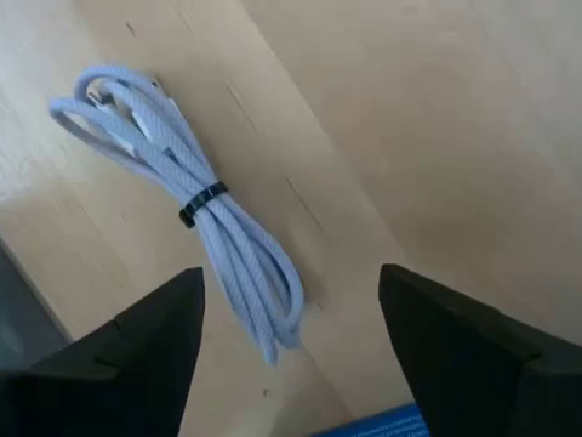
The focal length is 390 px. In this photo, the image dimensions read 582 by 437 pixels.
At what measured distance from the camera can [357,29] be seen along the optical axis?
0.360 feet

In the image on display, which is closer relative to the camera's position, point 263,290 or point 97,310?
point 263,290

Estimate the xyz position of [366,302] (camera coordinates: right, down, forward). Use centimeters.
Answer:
(2.5, 2.8, 13.2)

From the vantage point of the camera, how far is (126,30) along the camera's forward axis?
129mm

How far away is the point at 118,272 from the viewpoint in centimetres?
16.0

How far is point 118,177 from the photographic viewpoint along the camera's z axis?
14.6cm

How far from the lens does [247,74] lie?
0.12m

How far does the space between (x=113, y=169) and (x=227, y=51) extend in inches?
2.50

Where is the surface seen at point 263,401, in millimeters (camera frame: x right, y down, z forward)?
(-11, 73, 156)

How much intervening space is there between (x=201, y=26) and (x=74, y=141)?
0.07m

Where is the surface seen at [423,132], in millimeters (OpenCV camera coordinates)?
(37, -24, 113)

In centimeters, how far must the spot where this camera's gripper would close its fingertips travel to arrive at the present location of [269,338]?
1.8

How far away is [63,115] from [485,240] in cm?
14.8

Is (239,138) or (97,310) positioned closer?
(239,138)

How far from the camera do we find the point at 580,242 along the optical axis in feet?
0.36

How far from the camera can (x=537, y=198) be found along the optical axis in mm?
109

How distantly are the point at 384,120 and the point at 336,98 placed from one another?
1.5 centimetres

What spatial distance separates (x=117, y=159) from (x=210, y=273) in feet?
0.17

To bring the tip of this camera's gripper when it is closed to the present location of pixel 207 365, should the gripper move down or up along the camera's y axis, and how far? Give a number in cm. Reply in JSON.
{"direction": "down", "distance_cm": 4.2}

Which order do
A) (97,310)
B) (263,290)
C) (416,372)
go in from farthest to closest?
1. (97,310)
2. (263,290)
3. (416,372)

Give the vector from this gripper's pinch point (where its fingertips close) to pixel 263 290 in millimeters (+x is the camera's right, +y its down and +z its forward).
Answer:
(-11, 2, 3)

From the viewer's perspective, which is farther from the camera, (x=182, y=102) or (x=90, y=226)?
(x=90, y=226)

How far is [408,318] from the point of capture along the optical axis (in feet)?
0.31

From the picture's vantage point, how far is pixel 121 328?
66 millimetres

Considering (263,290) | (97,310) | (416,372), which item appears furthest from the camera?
(97,310)

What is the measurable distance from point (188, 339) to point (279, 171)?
0.06 m

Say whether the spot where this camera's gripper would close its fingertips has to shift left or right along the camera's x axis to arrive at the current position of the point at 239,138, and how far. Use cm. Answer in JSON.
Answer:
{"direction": "left", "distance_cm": 2.0}
